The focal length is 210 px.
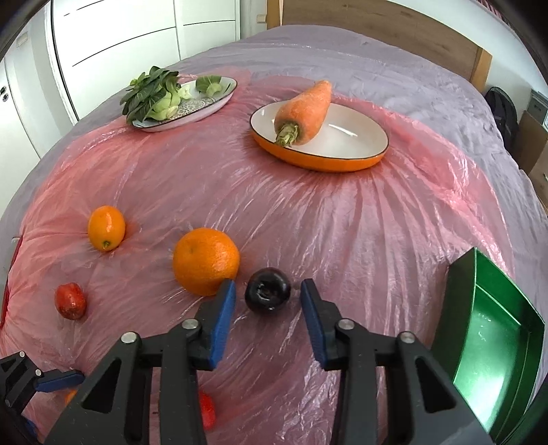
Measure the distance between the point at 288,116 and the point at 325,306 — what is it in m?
0.180

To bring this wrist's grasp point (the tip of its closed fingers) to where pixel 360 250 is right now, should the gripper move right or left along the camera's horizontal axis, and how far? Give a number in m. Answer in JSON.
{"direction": "right", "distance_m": 0.063}

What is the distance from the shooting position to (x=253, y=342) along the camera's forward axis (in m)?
0.109

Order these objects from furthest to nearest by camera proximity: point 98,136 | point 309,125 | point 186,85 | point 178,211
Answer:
point 186,85, point 98,136, point 309,125, point 178,211

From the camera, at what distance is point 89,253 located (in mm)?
145

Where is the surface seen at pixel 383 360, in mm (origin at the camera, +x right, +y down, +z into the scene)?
(44, 50, 60)

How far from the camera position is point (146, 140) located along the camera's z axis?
8.98 inches

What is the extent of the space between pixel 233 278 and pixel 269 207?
0.215 ft

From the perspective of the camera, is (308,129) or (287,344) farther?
(308,129)

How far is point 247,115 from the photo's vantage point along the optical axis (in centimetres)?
26.8

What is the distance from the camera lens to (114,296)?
12.5cm

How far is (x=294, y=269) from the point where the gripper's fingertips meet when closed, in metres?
0.019

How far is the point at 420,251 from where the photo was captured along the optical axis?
13.0 centimetres

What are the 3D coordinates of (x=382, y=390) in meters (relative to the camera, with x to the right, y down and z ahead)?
(0.066, 0.093, 0.082)

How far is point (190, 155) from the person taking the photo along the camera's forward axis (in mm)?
206

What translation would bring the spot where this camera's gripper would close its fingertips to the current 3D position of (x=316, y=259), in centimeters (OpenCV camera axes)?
(3.1, -1.7, 0.5)

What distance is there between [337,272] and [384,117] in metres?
0.246

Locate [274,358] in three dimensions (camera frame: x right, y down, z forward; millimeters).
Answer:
(4, 71, 101)

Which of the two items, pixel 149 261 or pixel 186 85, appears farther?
pixel 186 85

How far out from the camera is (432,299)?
0.362 feet

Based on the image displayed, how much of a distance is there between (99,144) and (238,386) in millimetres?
352

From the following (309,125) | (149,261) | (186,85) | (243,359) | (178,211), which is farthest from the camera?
(186,85)

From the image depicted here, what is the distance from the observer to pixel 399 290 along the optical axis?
0.381 feet

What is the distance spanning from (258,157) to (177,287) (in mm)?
147

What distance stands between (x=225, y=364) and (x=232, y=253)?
6.7cm

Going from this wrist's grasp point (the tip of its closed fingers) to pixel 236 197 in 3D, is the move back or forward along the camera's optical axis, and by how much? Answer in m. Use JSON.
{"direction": "forward", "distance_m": 0.045}

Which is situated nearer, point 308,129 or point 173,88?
point 308,129
